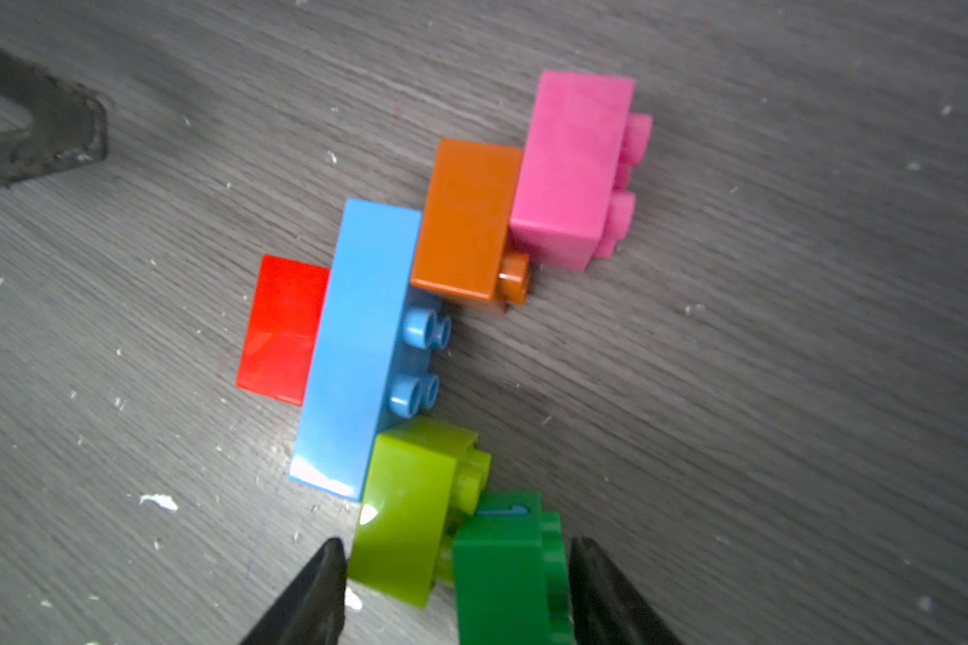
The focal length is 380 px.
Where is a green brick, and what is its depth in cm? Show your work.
Pixel: (511, 577)
Endpoints: (456, 589), (567, 579)
Size in the image = sqrt((567 - 456)**2 + (589 - 579)**2) = 111 px
Actual size ~ 2.3 cm
Distance from the camera = focal length * actual size / size in the image = 380 * 2.3 / 111 = 7.9 cm
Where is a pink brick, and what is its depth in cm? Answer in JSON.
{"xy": [571, 216], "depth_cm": 7.9}
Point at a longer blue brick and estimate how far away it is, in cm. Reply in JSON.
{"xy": [383, 326], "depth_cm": 8.3}
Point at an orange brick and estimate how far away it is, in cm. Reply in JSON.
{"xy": [470, 265], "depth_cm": 8.2}
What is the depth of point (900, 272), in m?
0.090
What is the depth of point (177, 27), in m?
0.137
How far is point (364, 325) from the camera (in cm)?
8.4
